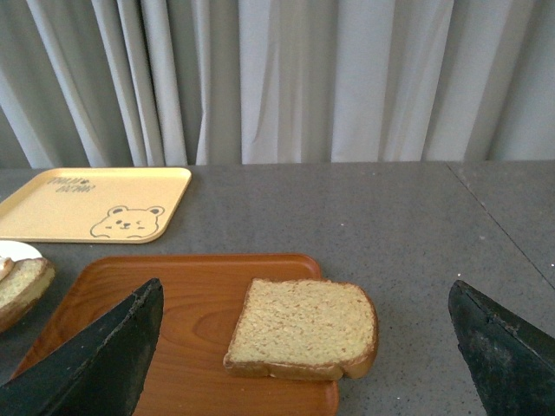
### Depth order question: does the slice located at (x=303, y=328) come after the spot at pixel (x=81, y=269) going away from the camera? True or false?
false

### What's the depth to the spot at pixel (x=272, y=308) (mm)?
It's 378 millimetres away.

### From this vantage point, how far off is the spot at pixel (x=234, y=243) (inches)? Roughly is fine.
The camera is 20 inches from the spot at pixel (x=234, y=243).

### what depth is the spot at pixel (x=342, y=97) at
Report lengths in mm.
Its depth is about 626 millimetres.

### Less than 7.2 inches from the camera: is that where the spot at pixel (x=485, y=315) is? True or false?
true

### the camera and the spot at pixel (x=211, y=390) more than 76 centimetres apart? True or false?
false

